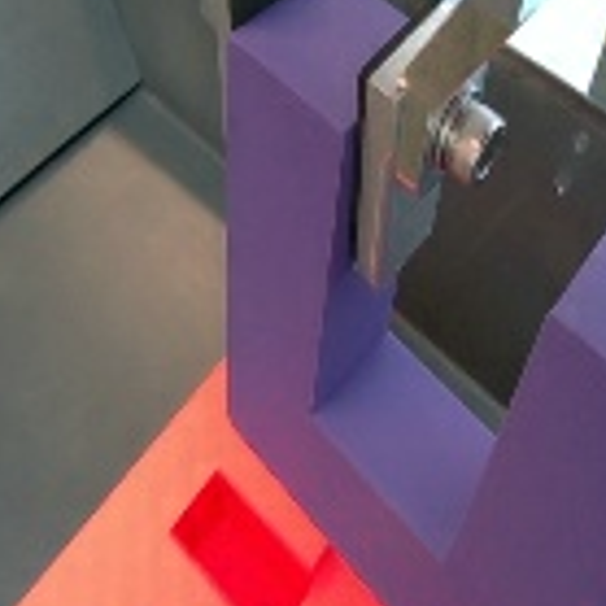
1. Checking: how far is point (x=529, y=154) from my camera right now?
Somewhere near 370 millimeters.
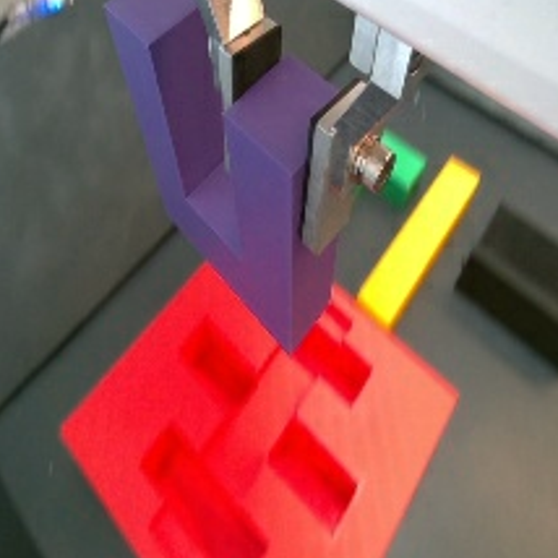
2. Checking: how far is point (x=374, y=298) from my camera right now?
Somewhere near 400 millimeters.
